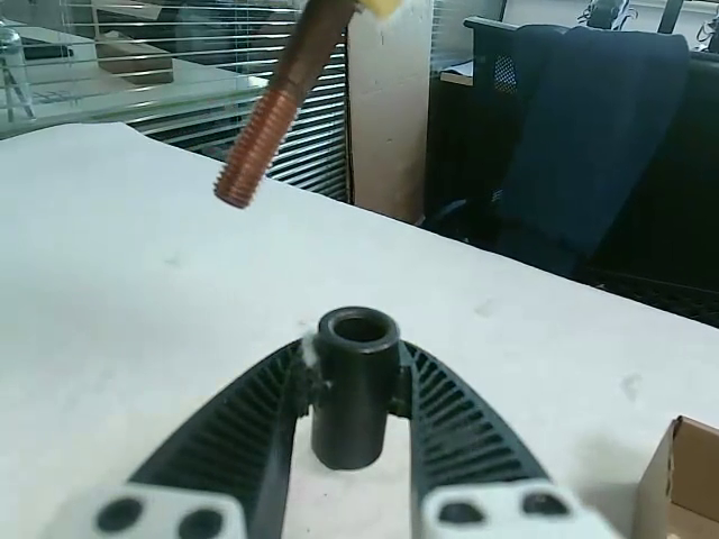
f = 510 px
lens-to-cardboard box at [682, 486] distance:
24.9 cm.
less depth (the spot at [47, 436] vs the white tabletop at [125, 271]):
The spot at [47, 436].
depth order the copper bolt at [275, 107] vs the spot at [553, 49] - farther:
The spot at [553, 49].
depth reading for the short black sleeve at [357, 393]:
11.7 cm.
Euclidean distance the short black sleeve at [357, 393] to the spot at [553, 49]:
45.2 cm.
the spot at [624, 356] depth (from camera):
36.3 cm.
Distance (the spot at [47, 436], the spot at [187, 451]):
22.5 cm.
